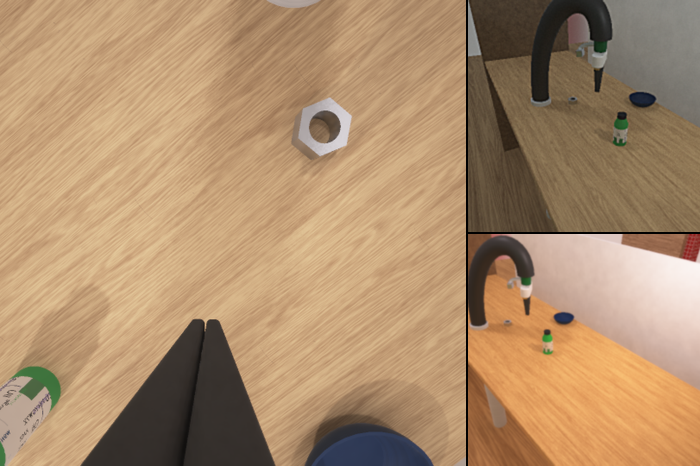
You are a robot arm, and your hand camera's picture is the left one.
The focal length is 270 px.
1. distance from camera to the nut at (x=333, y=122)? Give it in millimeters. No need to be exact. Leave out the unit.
224
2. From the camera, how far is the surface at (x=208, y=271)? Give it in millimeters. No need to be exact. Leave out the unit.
242
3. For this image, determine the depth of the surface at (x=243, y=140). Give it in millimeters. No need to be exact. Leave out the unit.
232
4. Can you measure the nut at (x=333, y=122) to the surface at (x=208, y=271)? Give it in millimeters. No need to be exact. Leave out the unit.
162
